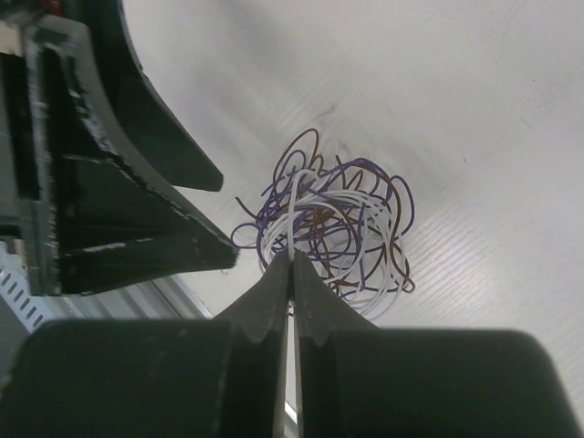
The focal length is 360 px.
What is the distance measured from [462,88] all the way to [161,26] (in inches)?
9.53

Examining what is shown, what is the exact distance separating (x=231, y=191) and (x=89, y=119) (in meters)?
0.17

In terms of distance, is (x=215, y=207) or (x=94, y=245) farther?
(x=215, y=207)

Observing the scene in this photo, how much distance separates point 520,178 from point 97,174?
0.818ft

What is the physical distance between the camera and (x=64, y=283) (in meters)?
0.14

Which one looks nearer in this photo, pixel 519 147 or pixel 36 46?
pixel 36 46

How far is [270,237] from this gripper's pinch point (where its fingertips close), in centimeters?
12.1

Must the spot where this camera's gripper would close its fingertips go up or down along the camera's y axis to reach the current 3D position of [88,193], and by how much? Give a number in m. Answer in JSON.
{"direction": "up", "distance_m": 0.027}

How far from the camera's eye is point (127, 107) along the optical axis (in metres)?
0.19

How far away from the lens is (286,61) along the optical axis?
27.1 cm

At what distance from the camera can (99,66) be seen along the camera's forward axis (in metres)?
0.17

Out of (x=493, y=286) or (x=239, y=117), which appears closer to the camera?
(x=493, y=286)

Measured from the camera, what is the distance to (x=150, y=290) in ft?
1.02

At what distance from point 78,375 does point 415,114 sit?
0.851 feet

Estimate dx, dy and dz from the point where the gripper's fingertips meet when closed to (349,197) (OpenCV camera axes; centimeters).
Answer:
(3.8, -3.4, 11.0)

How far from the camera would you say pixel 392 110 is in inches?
10.06

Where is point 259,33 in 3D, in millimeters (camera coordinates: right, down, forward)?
(-31, -144, 274)

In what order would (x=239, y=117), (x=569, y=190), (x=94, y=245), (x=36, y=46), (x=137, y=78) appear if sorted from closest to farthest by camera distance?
(x=36, y=46) → (x=94, y=245) → (x=137, y=78) → (x=569, y=190) → (x=239, y=117)

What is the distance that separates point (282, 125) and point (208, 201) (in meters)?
0.09

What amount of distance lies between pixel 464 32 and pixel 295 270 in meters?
0.22

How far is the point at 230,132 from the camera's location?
0.929 feet

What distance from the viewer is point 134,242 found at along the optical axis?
15.2cm

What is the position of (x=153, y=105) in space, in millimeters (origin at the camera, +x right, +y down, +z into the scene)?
(-81, -63, 196)

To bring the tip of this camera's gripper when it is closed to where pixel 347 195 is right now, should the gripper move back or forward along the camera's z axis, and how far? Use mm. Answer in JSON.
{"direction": "forward", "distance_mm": 111}

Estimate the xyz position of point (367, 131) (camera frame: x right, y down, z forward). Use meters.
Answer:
(0.050, -0.064, 0.260)

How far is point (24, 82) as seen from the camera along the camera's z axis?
10.0 cm

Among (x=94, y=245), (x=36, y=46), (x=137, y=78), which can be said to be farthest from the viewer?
(x=137, y=78)
